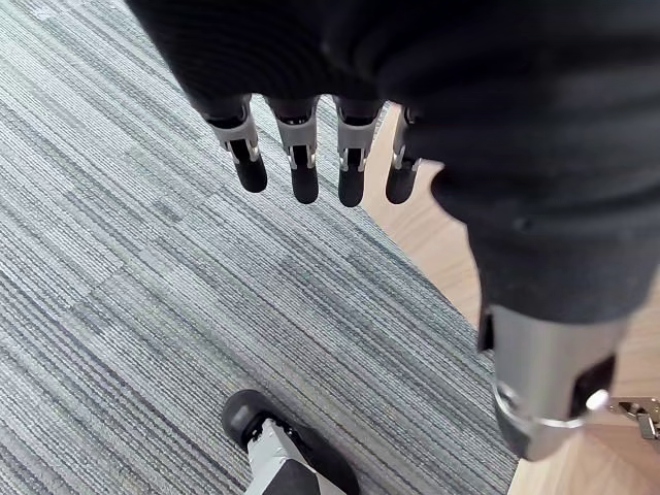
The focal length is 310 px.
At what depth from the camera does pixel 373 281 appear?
490 millimetres

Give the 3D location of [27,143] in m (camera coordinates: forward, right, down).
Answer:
(0.470, -0.475, -0.168)

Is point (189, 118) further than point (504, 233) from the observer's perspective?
Yes

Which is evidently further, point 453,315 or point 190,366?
point 453,315

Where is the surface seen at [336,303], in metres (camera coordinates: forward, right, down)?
(0.466, -0.003, 0.073)

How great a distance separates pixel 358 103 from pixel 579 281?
0.320 feet

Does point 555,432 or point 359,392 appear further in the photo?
point 359,392

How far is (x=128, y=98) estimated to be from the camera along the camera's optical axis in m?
0.54

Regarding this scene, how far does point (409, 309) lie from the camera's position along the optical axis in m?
0.48

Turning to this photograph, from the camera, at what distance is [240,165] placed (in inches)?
6.07

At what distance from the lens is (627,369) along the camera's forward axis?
28.9 centimetres

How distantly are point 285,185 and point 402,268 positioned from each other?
24.2 cm

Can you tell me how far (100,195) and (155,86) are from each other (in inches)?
9.17

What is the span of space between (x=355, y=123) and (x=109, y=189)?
0.49 metres

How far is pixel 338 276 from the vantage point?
48.3cm

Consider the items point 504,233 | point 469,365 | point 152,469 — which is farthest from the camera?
point 469,365

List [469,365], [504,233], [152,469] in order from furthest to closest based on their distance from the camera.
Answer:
[469,365], [152,469], [504,233]

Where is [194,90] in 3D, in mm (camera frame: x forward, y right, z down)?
(78, -36, -41)

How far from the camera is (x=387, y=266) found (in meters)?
0.51

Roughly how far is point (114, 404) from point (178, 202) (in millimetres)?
283

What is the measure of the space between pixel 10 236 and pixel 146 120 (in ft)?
0.85

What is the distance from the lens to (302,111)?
126 mm

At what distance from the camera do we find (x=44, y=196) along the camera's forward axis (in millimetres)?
446
